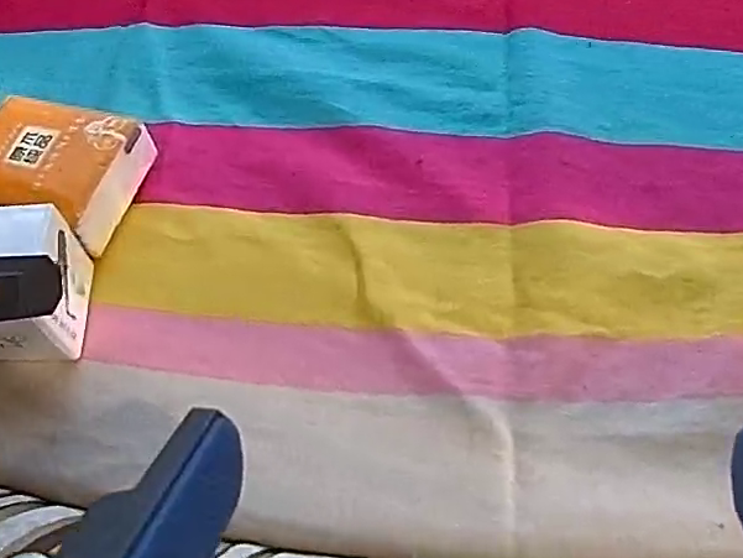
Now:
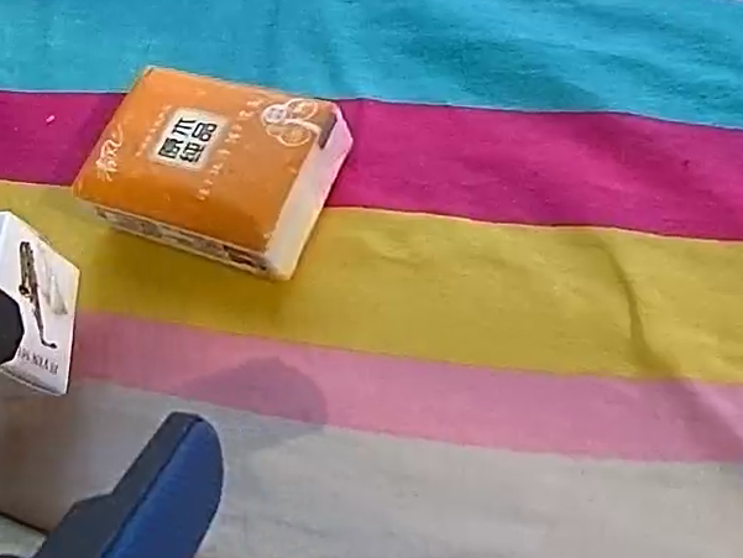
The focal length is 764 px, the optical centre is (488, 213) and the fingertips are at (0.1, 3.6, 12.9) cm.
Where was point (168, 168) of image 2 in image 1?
[14, 168]
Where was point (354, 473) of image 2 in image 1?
[134, 400]
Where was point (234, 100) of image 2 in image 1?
[67, 118]
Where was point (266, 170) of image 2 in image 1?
[82, 167]
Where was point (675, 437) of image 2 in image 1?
[386, 375]
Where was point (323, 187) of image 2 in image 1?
[131, 186]
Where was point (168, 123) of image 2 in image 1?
[18, 135]
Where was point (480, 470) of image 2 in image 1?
[227, 398]
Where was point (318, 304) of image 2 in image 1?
[120, 275]
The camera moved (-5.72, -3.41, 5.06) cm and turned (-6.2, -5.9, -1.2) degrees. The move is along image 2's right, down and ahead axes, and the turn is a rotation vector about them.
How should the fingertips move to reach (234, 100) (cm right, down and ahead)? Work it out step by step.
In image 1: (67, 118)
Lens distortion: too large to triangulate
Depth: about 21.9 cm
Right of the camera: about -7.6 cm
Down from the camera: about -3.4 cm
Offset = (right, down, depth) - fingertips = (-7.6, -3.4, 21.9) - (0.1, 3.6, 12.9) = (-7.7, -7.0, 9.0) cm
Between the fingers? no
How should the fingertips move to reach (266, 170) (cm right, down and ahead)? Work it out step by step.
In image 1: (82, 167)
Lens distortion: too large to triangulate
Depth: about 20.5 cm
Right of the camera: about -6.1 cm
Down from the camera: about -1.2 cm
Offset = (right, down, depth) - fingertips = (-6.1, -1.2, 20.5) - (0.1, 3.6, 12.9) = (-6.2, -4.8, 7.6) cm
Between the fingers? no
